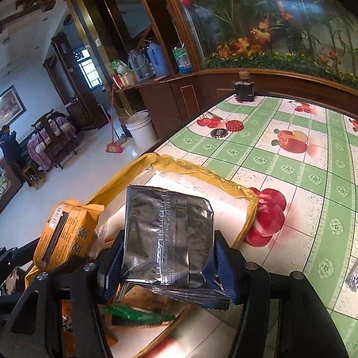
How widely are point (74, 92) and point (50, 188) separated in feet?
6.922

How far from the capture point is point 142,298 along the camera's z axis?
0.106 metres

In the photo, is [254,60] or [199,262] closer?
[199,262]

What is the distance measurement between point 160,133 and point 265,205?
1.668 m

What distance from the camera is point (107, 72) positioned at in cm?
163.3

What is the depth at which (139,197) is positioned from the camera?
0.382 ft

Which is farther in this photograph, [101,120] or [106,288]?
[101,120]

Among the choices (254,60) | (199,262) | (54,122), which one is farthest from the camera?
(54,122)

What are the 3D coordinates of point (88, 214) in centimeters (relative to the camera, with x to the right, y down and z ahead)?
(-8.1, 3.1, 13.4)

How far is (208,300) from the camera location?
76 mm

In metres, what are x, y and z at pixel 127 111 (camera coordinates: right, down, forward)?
(-0.628, -0.864, 1.960)

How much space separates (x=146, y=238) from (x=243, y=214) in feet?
0.442

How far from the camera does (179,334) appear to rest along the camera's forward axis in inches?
4.34

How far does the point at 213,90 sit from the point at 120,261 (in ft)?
4.530

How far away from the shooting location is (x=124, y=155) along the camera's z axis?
79.42 inches

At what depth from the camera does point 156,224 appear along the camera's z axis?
10.1cm

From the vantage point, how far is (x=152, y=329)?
115mm
